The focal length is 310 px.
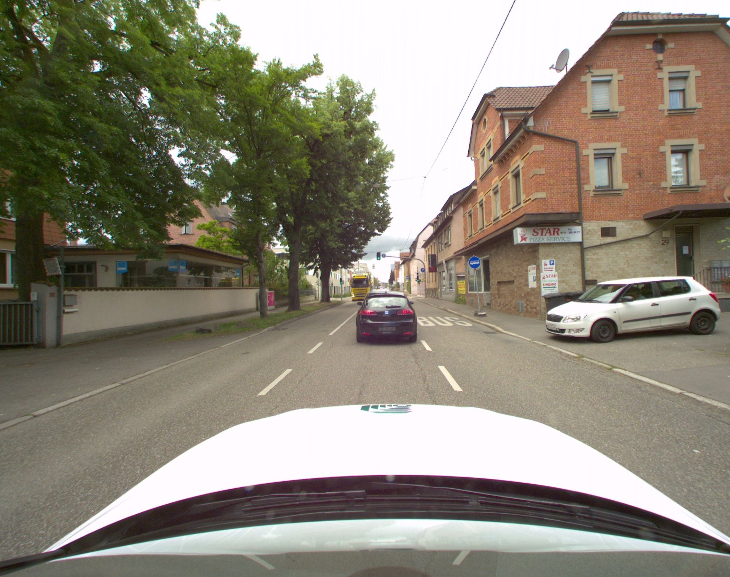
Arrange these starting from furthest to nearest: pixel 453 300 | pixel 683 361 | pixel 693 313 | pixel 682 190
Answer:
pixel 453 300, pixel 682 190, pixel 693 313, pixel 683 361

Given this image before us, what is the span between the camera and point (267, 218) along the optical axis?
1590cm

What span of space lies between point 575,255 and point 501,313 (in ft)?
14.8

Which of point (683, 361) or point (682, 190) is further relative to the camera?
point (682, 190)

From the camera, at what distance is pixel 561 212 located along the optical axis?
11.6 m

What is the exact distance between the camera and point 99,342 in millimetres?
10531

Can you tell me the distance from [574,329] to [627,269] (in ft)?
21.1

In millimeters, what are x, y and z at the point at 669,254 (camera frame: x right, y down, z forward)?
(11836, -1308, 11366)

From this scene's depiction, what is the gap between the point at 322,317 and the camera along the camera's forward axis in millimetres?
17991

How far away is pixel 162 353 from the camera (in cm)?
872

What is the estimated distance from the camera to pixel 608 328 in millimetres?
7277

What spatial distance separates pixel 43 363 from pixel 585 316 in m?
12.9

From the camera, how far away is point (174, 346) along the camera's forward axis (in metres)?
9.77

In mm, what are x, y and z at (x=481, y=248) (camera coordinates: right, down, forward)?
(7190, -2420, 18573)

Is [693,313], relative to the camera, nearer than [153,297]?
Yes

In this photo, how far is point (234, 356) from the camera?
26.3 ft

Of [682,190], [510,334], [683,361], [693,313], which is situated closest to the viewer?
[683,361]

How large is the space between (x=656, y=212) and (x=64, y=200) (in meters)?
18.2

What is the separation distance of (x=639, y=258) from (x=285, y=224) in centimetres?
1820

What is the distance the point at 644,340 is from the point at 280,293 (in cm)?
2778

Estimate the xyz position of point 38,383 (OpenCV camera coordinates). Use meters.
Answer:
(-5.97, 1.73, 6.06)

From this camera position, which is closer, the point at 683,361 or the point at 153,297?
the point at 683,361

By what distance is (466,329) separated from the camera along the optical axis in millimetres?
11289
